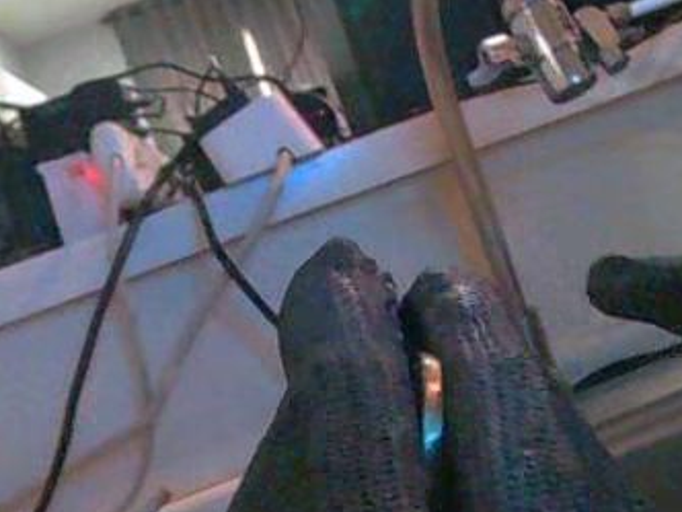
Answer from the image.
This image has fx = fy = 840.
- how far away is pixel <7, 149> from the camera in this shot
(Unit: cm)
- 58.4 centimeters
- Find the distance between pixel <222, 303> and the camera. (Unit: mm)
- 550 millimeters
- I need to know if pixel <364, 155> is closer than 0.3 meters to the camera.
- no
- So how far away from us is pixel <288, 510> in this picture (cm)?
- 6.1 centimeters
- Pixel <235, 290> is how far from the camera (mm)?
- 550 millimeters
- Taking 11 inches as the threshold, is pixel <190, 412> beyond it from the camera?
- yes
